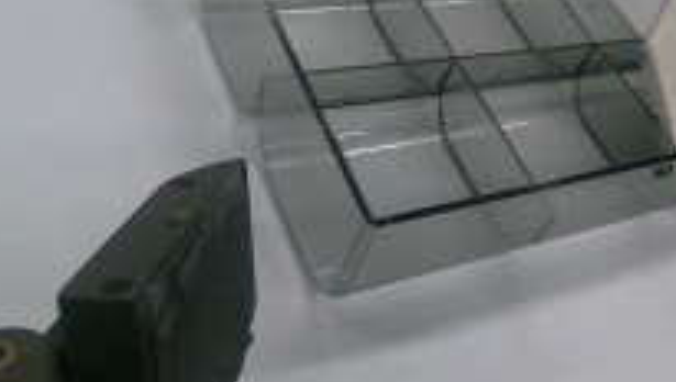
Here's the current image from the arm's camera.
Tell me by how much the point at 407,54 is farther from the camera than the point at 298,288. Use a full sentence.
The depth of the point at 407,54 exceeds that of the point at 298,288 by 5.0 centimeters.
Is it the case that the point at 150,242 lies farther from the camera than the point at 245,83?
No
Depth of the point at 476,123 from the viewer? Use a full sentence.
The z-distance from the camera to the point at 476,123 is 23.1 centimeters.
